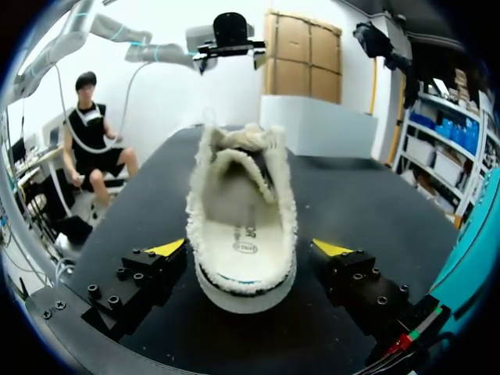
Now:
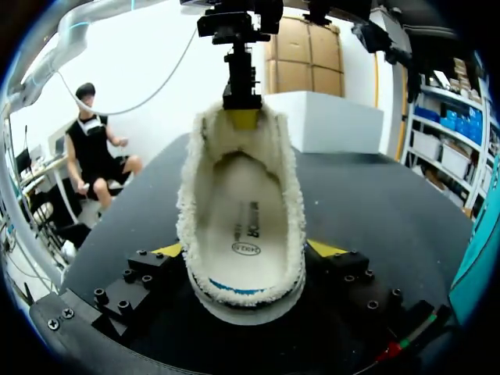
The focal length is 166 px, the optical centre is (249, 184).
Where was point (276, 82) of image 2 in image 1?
[273, 80]
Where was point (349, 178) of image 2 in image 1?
[340, 183]
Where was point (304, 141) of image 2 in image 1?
[299, 143]
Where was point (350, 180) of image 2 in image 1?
[340, 186]
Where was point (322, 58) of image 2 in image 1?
[321, 59]
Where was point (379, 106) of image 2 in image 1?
[374, 111]
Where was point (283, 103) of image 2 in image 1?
[280, 105]
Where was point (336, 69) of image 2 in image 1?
[334, 70]
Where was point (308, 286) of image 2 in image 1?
[298, 283]
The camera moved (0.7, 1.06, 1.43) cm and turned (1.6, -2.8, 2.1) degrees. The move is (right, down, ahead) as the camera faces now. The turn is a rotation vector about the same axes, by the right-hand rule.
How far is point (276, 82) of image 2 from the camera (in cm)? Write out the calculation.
Same point in image 1: (273, 80)
Lens distortion: too large to triangulate
Depth ≈ 120.6 cm
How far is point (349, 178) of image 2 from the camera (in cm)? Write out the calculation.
Same point in image 1: (340, 183)
Lens distortion: too large to triangulate
Depth ≈ 24.8 cm
